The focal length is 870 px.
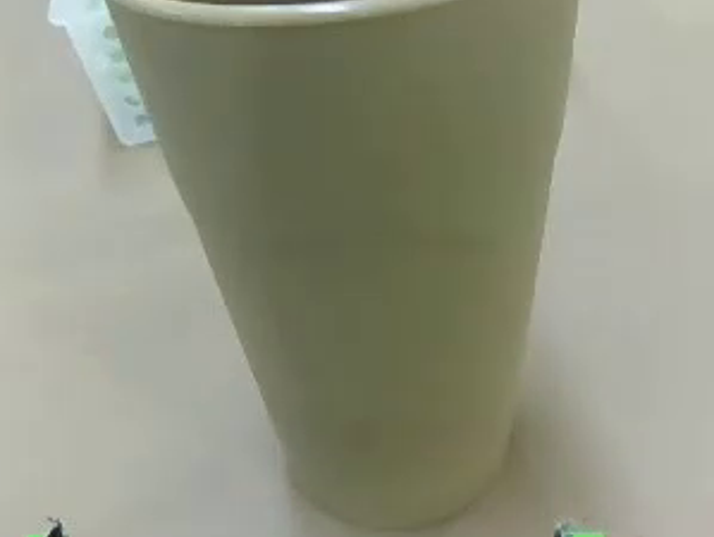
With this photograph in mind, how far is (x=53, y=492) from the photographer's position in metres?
0.248

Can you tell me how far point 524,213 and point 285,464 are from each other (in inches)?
4.80

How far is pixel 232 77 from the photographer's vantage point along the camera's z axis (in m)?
0.125

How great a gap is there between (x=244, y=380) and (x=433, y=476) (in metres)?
0.085

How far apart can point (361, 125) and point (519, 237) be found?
51mm

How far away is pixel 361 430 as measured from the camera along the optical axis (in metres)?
0.194

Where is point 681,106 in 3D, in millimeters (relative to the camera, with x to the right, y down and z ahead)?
(142, -71, 357)

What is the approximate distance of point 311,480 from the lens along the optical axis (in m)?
0.226

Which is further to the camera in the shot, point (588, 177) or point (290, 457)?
point (588, 177)

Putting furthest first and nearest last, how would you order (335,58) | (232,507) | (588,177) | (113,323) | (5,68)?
1. (5,68)
2. (588,177)
3. (113,323)
4. (232,507)
5. (335,58)

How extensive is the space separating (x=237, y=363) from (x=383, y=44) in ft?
0.579

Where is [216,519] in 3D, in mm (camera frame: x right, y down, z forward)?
(-40, 71, 238)

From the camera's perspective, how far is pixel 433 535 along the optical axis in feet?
0.747

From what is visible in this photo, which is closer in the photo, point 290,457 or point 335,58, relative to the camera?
point 335,58

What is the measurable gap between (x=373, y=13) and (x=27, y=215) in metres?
0.272

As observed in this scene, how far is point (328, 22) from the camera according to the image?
0.380 ft

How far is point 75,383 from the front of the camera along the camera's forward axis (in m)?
0.279

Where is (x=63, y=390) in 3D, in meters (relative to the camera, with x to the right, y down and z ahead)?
(-0.098, 0.041, 0.278)

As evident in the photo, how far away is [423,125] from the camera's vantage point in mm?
131

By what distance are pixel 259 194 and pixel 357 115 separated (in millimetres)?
25

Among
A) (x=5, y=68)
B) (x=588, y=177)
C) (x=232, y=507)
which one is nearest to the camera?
(x=232, y=507)

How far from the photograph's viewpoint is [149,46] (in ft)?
0.428

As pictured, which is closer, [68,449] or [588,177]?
[68,449]
